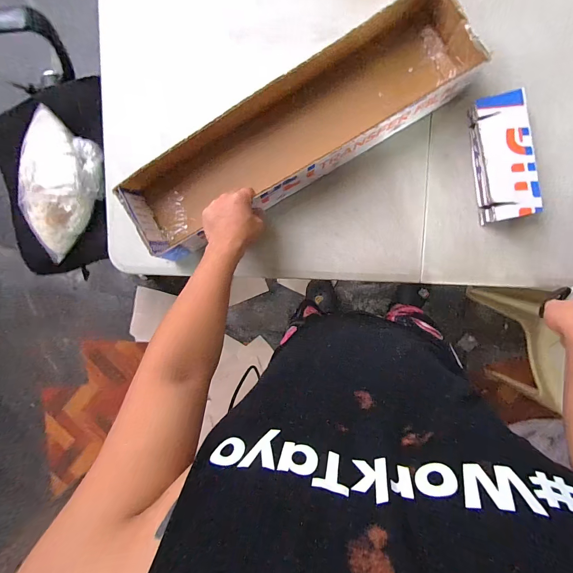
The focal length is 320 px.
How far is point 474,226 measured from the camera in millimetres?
546

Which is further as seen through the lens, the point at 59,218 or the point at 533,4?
the point at 59,218

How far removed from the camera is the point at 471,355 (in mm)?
1285

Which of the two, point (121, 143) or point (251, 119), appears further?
point (121, 143)

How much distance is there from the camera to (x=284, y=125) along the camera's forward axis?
0.603m

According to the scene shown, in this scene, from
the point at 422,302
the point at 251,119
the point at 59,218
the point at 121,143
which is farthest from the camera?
the point at 422,302

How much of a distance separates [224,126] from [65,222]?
0.603m

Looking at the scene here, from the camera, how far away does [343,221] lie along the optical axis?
59.1 cm

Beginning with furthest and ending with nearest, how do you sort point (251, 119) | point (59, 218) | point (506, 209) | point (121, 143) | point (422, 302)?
1. point (422, 302)
2. point (59, 218)
3. point (121, 143)
4. point (251, 119)
5. point (506, 209)

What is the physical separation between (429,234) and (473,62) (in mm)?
266

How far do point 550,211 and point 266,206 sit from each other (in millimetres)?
500

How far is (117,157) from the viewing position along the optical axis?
63.1cm

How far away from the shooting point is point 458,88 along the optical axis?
0.509 m

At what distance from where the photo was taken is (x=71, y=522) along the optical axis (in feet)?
0.713

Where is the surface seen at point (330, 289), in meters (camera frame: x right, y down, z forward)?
(0.193, 0.013, 1.370)

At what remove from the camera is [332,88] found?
56.7 centimetres

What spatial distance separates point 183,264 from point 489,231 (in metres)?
0.573

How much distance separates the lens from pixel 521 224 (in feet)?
1.781

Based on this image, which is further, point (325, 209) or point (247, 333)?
point (247, 333)

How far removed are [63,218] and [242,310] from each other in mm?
724

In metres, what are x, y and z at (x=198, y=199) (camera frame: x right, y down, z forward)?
(-0.176, -0.175, 0.638)

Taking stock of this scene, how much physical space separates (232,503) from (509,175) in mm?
591

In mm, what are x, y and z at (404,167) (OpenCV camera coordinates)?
(216, -219, 570)
